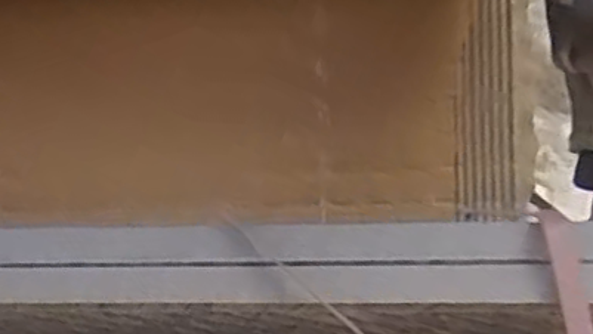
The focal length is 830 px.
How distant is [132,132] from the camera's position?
2.053 feet

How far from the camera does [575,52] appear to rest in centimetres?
43.7

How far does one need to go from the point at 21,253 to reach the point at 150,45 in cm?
31.1

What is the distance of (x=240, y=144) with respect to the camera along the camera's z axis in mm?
636

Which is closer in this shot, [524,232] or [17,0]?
[524,232]

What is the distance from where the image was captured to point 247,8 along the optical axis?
64.2cm

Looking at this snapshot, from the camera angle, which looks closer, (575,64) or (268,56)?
(575,64)

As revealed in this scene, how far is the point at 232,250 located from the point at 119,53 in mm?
328

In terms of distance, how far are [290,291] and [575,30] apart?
20.0cm

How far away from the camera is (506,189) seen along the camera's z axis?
62.1cm

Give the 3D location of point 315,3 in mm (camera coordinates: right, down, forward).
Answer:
(13, -124, 642)

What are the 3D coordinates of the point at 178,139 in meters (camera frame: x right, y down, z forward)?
(-0.091, -0.021, 0.632)

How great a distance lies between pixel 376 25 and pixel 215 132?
14.4 centimetres

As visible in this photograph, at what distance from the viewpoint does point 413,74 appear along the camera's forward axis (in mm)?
633

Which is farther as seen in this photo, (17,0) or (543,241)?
(17,0)

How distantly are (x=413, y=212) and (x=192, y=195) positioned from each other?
162 millimetres

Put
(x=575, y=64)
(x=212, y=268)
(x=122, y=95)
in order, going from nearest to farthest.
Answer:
(x=212, y=268), (x=575, y=64), (x=122, y=95)

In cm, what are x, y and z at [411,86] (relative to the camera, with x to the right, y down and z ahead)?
(8.2, -5.9, 63.2)

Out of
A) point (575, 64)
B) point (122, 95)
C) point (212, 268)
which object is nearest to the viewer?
point (212, 268)

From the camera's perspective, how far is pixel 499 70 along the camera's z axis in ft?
2.038

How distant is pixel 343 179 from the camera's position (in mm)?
632

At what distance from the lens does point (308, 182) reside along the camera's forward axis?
63.3 centimetres

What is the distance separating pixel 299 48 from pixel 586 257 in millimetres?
346
